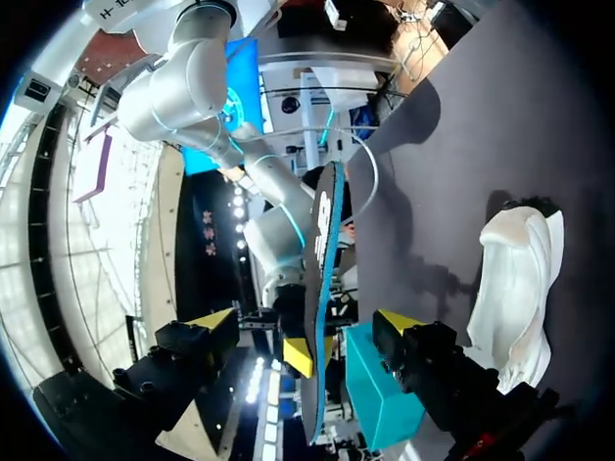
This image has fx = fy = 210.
**Question:** checking depth order, the spot at pixel <443, 300> or the spot at pixel <368, 98> nearer the camera?
**Answer:** The spot at pixel <443, 300> is closer to the camera.

**Question:** checking depth order, the spot at pixel <366, 283> or the spot at pixel <182, 83> nearer the camera?
**Answer:** The spot at pixel <182, 83> is closer to the camera.

**Question:** checking depth order, the spot at pixel <323, 138> or the spot at pixel <184, 223> nearer the camera?
**Answer:** The spot at pixel <323, 138> is closer to the camera.

**Question:** How long would a straight line from the spot at pixel <323, 138> to the spot at pixel <182, 83> be?
**Answer:** Roughly 4.19 m in a straight line.

**Question:** i need the depth for the spot at pixel <140, 157>
**Answer:** Approximately 3.61 m.

